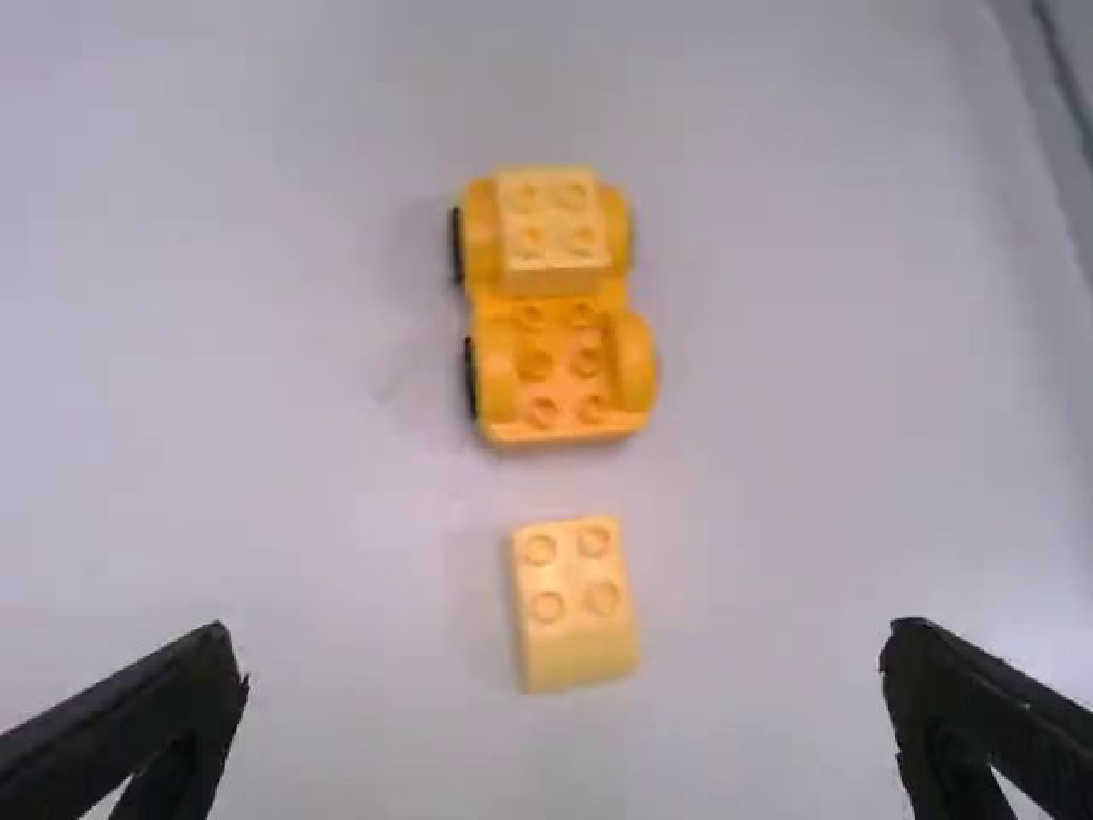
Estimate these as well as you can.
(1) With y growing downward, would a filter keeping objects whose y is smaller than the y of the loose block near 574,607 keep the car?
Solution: yes
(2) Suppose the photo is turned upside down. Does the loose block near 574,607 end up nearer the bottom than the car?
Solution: no
